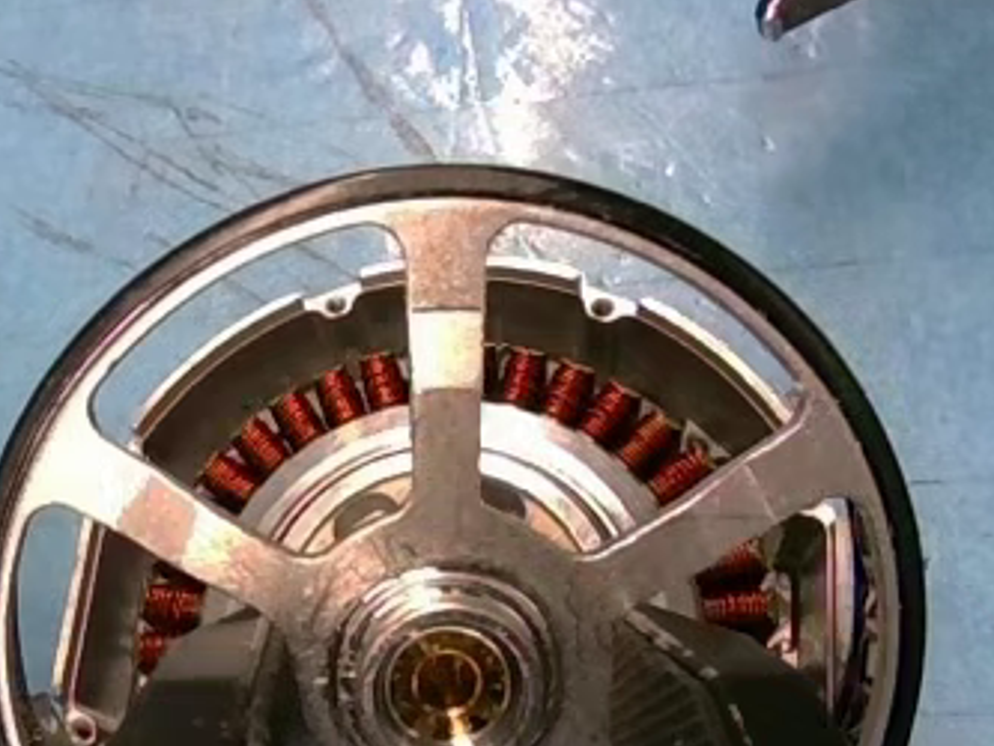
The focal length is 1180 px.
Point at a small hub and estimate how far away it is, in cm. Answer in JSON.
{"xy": [446, 663], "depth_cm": 10.1}
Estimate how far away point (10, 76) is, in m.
0.223
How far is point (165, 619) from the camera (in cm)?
13.4
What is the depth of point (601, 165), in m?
0.190
